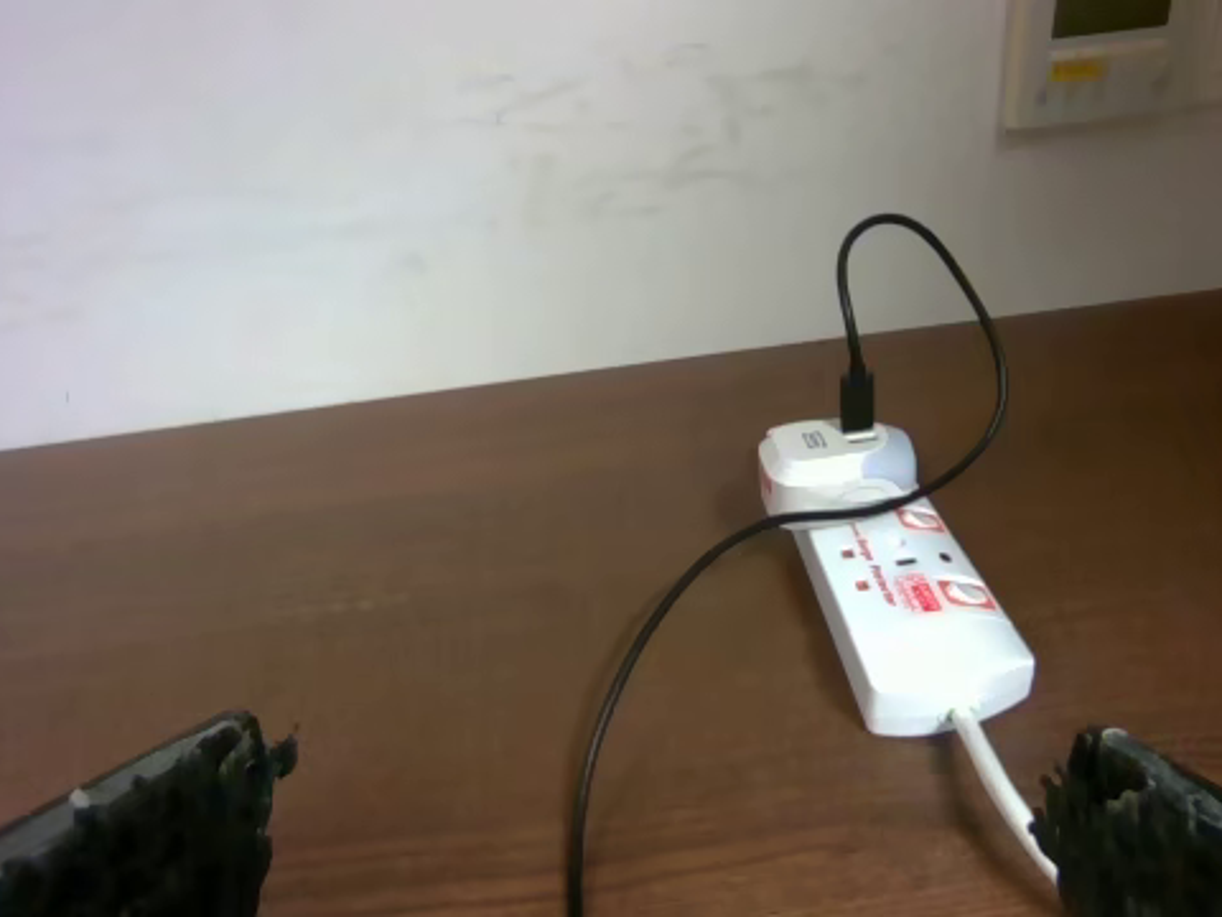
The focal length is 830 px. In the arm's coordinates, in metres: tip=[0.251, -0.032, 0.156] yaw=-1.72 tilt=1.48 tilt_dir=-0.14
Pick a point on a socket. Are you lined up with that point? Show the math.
Socket: at (910, 612)
Going straight down, the gripper lands: below the picture
Gap right in the picture ≈ 0.078 m
Gap up in the picture ≈ 0.191 m
Picture right, in the arm's axes = (cos(yaw), sin(yaw)) = (cos(-1.72), sin(-1.72)) = (-0.149, -0.989)
Picture up, in the arm's axes = (-sin(yaw), cos(yaw)) = (0.989, -0.149)
Move = gap right * picture right + gap up * picture up = 0.078 * (-0.149, -0.989) + 0.191 * (0.989, -0.149) = (0.177, -0.106) m
New position = tip + move = (0.251, -0.032) + (0.177, -0.106) = (0.428, -0.138) m
Distance to move = sqrt(0.177^2 + (-0.106)^2) = 0.206 m
Lined up (within 0.02 m)? 0.206 >= 0.02, so no
